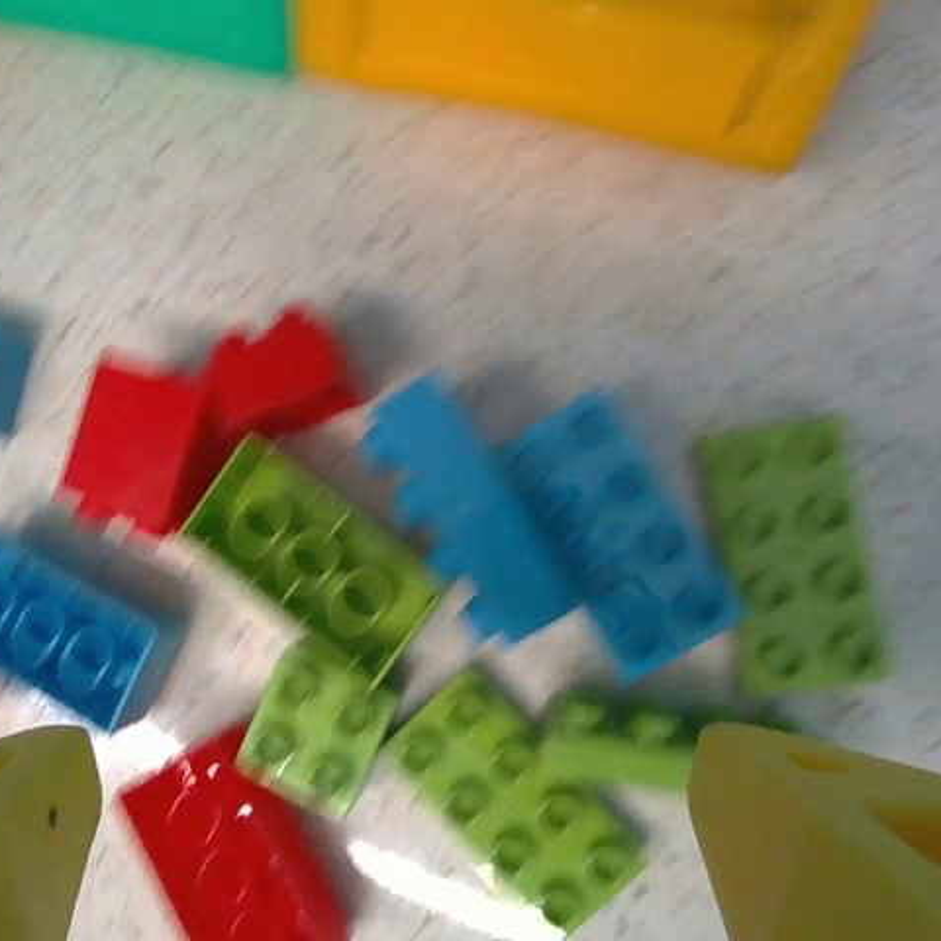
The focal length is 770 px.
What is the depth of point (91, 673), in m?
0.20
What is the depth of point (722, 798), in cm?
8.6
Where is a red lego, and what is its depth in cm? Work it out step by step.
Pixel: (242, 873)
Edge pixels: (168, 895), (300, 827)
Size in pixels = √((300 − 168)² + (895 − 827)²) = 148 px
True size ≈ 3.6 cm
Distance = focal length × true size / size in pixels = 770 × 3.6 / 148 = 18.7 cm
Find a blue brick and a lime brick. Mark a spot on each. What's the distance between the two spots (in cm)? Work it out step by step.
Blue brick: at (659, 593), depth ≈ 17.7 cm
Lime brick: at (777, 479), depth ≈ 18.3 cm
Offset in the image plane ≈ 4.0 cm
Depth offset = 18.3 − 17.7 = 0.6 cm
Total distance = √(offset in the image plane² + depth offset²) = √(4.0² + 0.6²) = 4.0 cm
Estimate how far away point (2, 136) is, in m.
0.24
